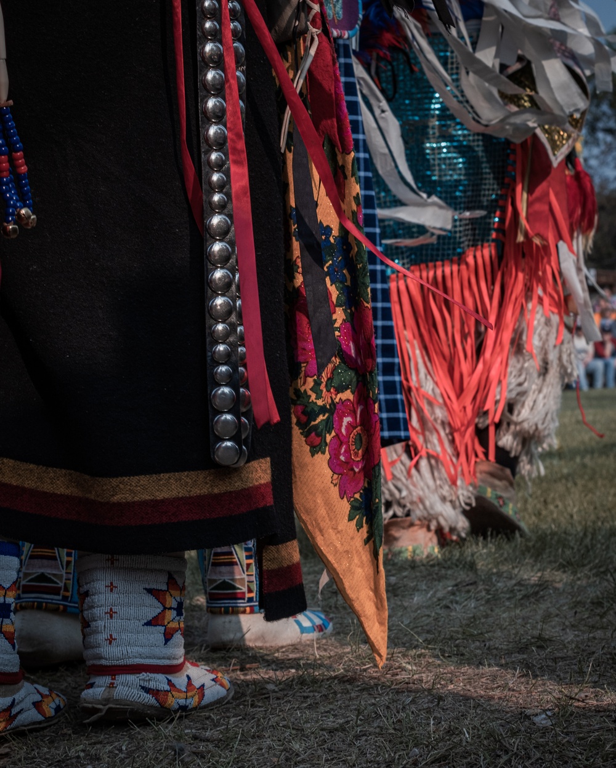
- Depth reading at the blue plaid fabric at pixel (378, 269)?
- 2.38 meters
- Is the camera closer to the surface at (247, 320) than to the teal sequin mesh at pixel (440, 161)? Write 1 for yes and 0 for no.
- 1
- Is the surface at (16, 29) more than 0.95 meters from where the picture was taken? Write 1 for yes and 0 for no.
- 1
- camera to the surface at (555, 175) distance pls
- 2.89 meters
- How much distance lies between the teal sequin mesh at pixel (440, 161) and the blue plaid fabric at pixel (378, 269), point to point?
- 0.61 meters
- What's the camera depth reading for the surface at (404, 292)?
- 2.92 meters
